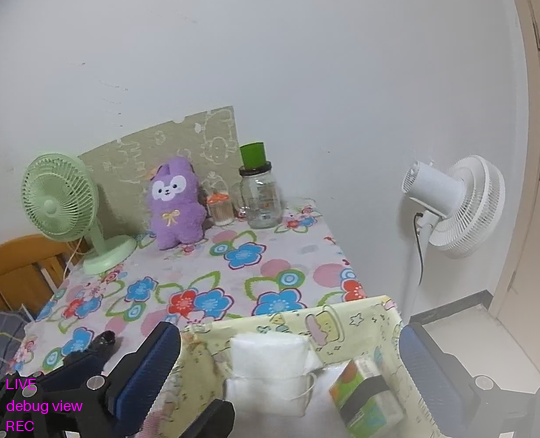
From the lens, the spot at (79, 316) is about 42.7 centimeters away.
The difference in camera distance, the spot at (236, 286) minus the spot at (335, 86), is -18.9 centimeters.
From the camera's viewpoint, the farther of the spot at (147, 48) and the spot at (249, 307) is the spot at (147, 48).
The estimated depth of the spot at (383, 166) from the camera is 72.3 centimeters.
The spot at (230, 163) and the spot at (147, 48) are 40.2 centimeters apart.
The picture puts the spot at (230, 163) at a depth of 69.9 centimeters.
